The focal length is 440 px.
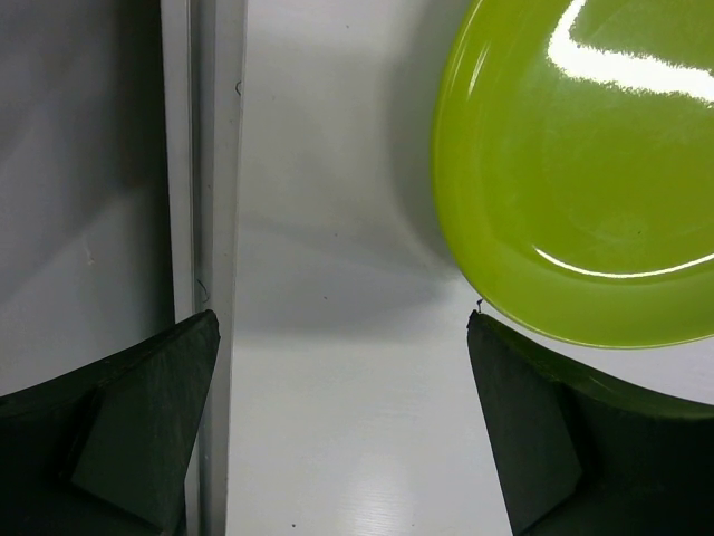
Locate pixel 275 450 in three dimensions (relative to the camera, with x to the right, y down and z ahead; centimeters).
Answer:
(-4.3, 9.1, 21.7)

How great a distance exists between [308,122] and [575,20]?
0.08 meters

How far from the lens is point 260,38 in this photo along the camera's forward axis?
0.12 meters

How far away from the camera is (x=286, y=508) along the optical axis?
245mm

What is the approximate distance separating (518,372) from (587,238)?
6.9 cm

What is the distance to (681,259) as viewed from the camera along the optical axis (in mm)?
150

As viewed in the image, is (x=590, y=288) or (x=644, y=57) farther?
(x=590, y=288)

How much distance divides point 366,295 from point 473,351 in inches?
1.78

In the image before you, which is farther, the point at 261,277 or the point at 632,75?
the point at 261,277

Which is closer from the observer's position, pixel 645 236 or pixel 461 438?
pixel 645 236

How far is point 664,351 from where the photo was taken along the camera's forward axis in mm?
179

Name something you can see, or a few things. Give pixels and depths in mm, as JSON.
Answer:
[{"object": "table", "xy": [335, 168], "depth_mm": 140}]

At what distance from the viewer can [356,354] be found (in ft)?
0.60

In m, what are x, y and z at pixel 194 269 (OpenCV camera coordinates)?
(-0.076, 0.000, 0.200)

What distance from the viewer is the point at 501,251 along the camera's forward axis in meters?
0.15

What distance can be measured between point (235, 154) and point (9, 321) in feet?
0.61

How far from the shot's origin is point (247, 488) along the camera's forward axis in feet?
0.77

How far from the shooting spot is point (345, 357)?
184mm
